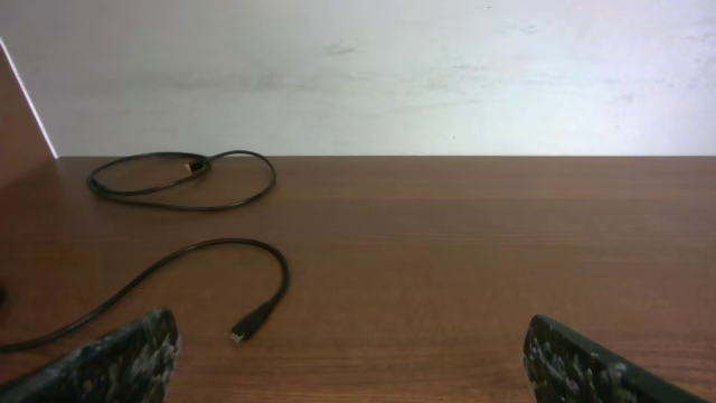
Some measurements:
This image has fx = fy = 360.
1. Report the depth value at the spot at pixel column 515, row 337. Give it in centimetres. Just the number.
30
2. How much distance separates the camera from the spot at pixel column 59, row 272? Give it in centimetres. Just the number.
38
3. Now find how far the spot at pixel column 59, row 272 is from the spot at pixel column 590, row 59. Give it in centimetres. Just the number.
74
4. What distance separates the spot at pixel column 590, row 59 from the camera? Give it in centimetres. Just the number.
54
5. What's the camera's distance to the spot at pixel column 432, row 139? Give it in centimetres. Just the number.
61
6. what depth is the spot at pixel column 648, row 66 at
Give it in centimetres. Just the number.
54
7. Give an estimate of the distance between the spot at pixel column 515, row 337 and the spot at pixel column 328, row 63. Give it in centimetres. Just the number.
45
